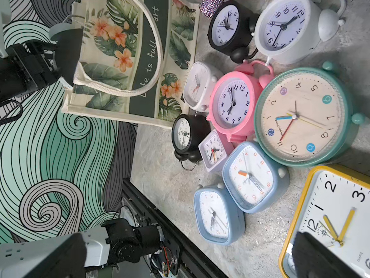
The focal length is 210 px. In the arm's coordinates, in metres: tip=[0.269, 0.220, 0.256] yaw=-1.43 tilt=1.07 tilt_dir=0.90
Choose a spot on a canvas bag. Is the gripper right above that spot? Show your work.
Canvas bag: at (118, 36)
Spot straight below the gripper: (349, 206)
Error right in the picture ~ -0.279 m
Error up in the picture ~ 0.272 m
Picture right, in the arm's axes = (cos(yaw), sin(yaw)) = (cos(-1.43), sin(-1.43)) = (0.140, -0.990)
Picture up, in the arm's axes = (-sin(yaw), cos(yaw)) = (0.990, 0.140)
Move = error right * picture right + error up * picture up = -0.279 * (0.140, -0.990) + 0.272 * (0.990, 0.140) = (0.230, 0.314) m
New position = tip + move = (0.269, 0.220) + (0.230, 0.314) = (0.499, 0.534) m
Length of the move = sqrt(0.230**2 + 0.314**2) = 0.389 m
Lined up (within 0.02 m)? 0.389 >= 0.02, so no
